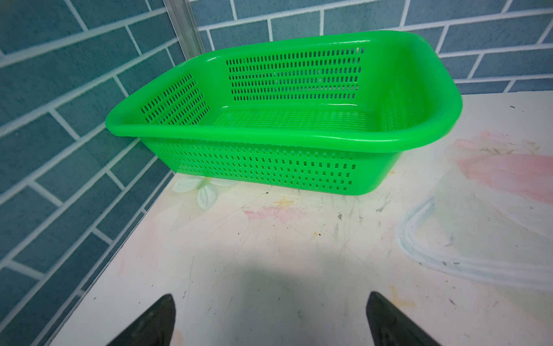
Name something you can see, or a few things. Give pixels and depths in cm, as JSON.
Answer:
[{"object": "perforated green plastic basket", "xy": [269, 137], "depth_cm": 15.9}]

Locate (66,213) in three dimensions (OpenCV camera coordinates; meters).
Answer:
(-0.249, 0.036, 0.235)

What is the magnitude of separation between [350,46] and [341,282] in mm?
298

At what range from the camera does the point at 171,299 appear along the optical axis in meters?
0.087

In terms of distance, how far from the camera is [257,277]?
0.180 meters

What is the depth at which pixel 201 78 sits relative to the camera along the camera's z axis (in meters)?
0.364

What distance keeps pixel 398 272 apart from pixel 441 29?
0.336m

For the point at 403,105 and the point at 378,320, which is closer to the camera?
the point at 378,320

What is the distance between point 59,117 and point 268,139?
0.833 feet

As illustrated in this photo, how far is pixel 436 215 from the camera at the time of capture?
191 millimetres

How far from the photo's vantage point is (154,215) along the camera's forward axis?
9.79 inches

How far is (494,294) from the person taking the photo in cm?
14.6

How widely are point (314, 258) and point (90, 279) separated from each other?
0.980 ft

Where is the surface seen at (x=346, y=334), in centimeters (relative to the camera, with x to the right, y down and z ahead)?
(5.6, 10.6, 14.3)

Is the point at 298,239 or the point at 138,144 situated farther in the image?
the point at 138,144

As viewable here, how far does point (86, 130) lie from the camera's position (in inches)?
9.78

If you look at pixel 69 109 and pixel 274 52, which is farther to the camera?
pixel 274 52

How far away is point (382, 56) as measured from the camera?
27.8cm
